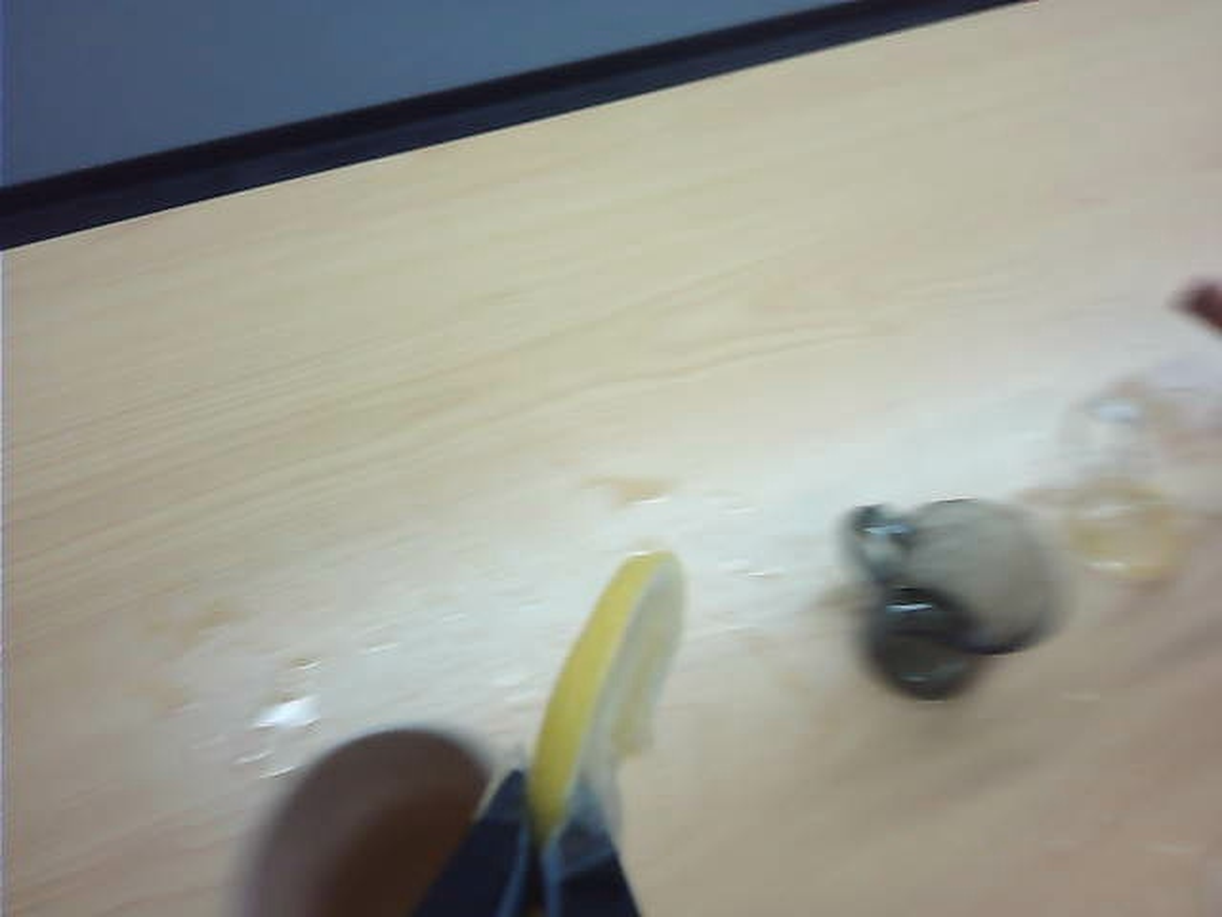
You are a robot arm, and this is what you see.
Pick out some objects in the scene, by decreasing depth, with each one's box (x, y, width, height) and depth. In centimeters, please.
clear glass cup: [1064, 390, 122, 193]; 38.0 cm
brown cup: [237, 728, 252, 189]; 25.5 cm

